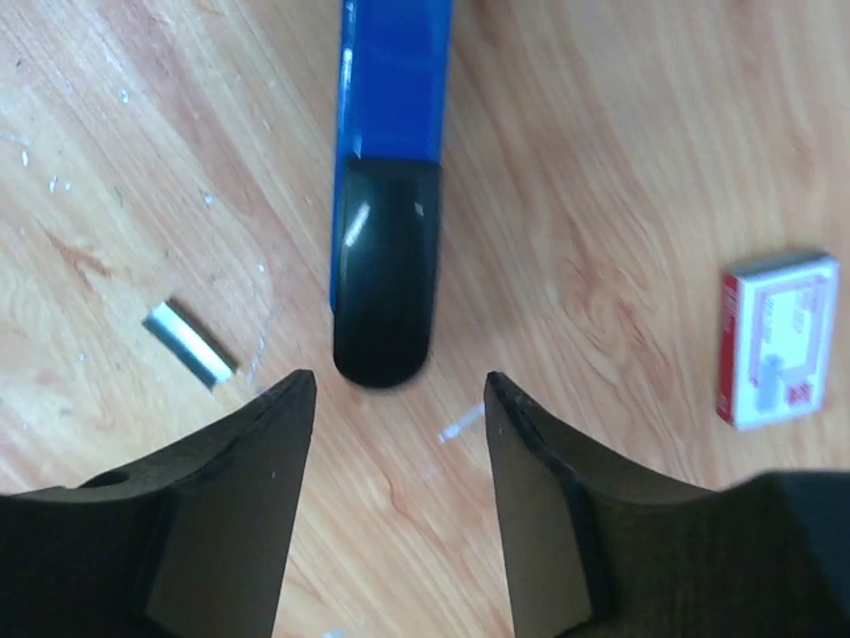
Q: Would the gripper still be short of the blue stapler at [393, 49] after advancing 9.6 centimetres in the direction it points? True or false?
A: False
Q: Depth estimate for the red-edged box at [777, 299], please. Measure in cm.
A: 19.6 centimetres
Q: With a tolerance of 3 centimetres, is the gripper pointed at the blue stapler at [393, 49]? True or false?
A: False
Q: Should the end effector go left or right so it's aligned with the red-edged box at [777, 299]?
A: Right
